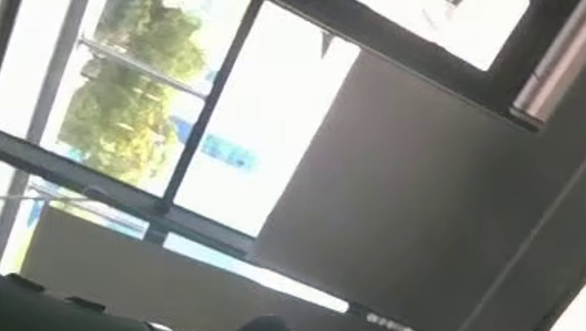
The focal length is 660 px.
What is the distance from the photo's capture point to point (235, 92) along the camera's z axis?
2.19 m

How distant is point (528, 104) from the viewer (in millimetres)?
2141

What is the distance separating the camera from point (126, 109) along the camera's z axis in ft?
7.30

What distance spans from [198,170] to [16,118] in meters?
0.59

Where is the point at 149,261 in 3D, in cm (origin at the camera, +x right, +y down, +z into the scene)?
(-48.1, 32.9, 230.6)

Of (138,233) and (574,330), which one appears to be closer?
(574,330)

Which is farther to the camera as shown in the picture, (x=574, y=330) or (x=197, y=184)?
(x=197, y=184)

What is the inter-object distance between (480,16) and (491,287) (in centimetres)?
94.7

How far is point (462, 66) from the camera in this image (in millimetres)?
2104

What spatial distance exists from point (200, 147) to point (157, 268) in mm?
447

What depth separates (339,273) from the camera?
2320 millimetres

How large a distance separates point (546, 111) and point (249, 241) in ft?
3.65

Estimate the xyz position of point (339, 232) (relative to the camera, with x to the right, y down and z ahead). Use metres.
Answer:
(0.166, 0.231, 2.274)

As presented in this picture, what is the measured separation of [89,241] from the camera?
7.487 feet

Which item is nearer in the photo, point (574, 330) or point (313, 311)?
point (574, 330)

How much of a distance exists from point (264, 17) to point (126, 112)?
1.789ft

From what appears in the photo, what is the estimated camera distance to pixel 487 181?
2212mm

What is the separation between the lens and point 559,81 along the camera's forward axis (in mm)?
2109

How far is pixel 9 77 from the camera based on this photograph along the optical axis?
220.5cm

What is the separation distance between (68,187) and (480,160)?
1.36 m

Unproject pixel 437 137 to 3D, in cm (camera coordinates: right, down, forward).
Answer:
(48.6, -9.4, 217.2)
